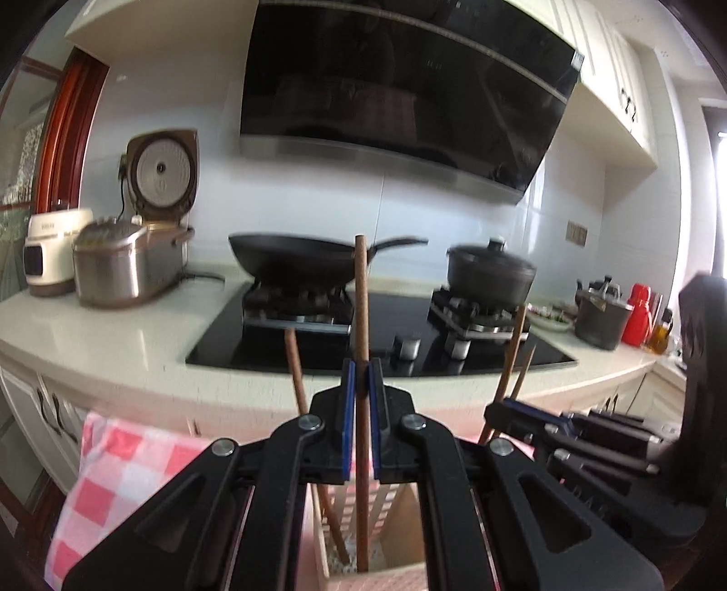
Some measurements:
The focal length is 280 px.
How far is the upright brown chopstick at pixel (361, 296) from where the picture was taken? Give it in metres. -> The camera is 0.157 metres from the upright brown chopstick at pixel (361, 296).
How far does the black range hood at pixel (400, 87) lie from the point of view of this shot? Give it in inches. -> The depth is 21.6 inches.
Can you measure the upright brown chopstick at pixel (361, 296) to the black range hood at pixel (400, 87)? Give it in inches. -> Estimated: 26.1 inches.
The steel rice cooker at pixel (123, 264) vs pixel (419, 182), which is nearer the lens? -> The steel rice cooker at pixel (123, 264) is in front.
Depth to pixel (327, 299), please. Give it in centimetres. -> It's 53.9 centimetres away.
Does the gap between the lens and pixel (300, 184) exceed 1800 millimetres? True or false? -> False
